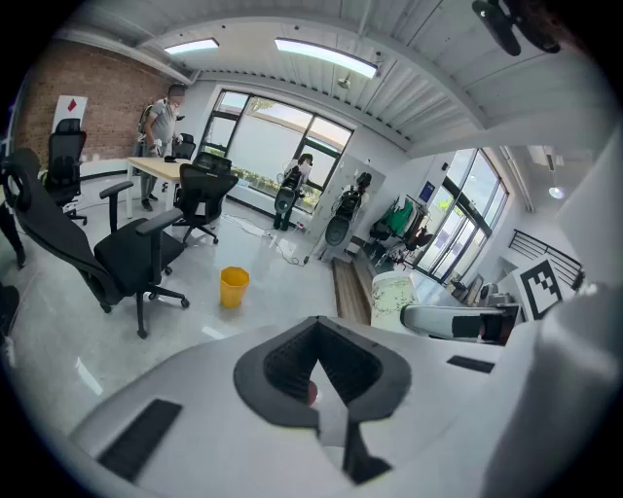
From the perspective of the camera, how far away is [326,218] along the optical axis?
2.83 metres

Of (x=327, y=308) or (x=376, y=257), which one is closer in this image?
(x=327, y=308)

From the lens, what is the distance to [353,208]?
6.624 feet

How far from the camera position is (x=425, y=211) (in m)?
2.80

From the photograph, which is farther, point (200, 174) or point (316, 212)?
point (316, 212)

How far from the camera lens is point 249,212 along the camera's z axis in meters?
2.98

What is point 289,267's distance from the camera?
6.317ft

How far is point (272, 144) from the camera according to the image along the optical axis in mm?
2934

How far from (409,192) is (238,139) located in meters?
4.23

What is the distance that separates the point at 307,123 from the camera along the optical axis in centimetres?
274.6

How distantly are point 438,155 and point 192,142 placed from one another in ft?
17.69

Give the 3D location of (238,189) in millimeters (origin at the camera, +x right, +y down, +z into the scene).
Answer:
(-1724, -1317, 3053)

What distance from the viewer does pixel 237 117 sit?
2603mm

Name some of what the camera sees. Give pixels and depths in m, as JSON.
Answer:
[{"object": "yellow trash bin", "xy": [234, 287], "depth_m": 0.945}]

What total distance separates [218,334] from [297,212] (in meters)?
2.67

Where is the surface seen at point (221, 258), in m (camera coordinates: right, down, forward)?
(-1.022, 0.134, 1.470)

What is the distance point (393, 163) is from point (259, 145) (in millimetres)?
3068
